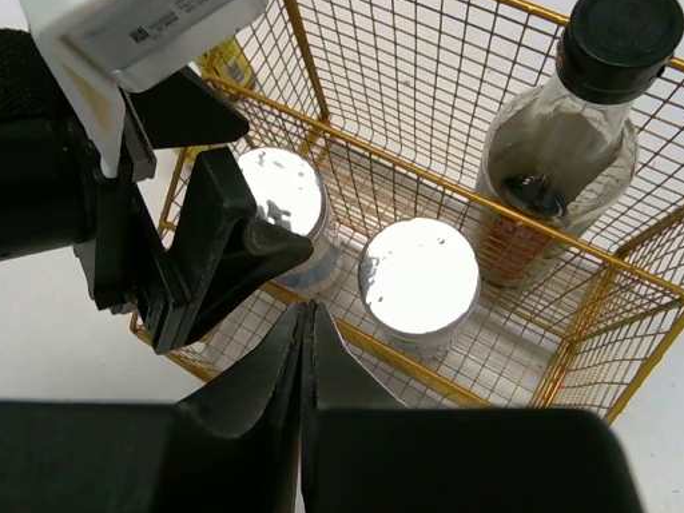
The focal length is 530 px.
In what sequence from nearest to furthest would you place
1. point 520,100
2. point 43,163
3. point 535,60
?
point 43,163
point 520,100
point 535,60

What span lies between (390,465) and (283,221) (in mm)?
235

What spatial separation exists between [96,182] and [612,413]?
0.227m

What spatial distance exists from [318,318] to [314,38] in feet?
1.428

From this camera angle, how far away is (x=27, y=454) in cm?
3.1

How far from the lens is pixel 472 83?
0.463 meters

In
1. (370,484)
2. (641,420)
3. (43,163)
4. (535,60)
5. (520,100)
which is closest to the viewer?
(370,484)

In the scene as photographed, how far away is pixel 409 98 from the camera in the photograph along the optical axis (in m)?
0.469

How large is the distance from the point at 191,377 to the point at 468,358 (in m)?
0.229

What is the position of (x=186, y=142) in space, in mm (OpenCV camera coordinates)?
(-79, -58, 262)

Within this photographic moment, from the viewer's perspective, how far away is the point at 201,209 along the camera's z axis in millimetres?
152

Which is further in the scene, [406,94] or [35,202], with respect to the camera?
[406,94]

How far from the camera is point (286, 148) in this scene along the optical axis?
0.890 feet

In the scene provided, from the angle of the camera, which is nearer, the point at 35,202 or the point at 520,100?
the point at 35,202

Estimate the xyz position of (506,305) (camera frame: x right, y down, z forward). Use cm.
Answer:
(12.8, 3.8, 41.0)

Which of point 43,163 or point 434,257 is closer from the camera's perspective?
point 43,163

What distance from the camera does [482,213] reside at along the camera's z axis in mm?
267

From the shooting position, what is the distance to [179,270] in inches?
7.06

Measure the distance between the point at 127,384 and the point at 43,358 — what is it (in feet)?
0.290

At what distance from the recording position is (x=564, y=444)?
0.033 metres

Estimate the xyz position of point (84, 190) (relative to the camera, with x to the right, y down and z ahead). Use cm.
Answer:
(-8.0, -2.1, 16.1)

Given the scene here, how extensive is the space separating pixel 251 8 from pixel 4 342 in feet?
1.565

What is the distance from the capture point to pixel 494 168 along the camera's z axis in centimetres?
24.0
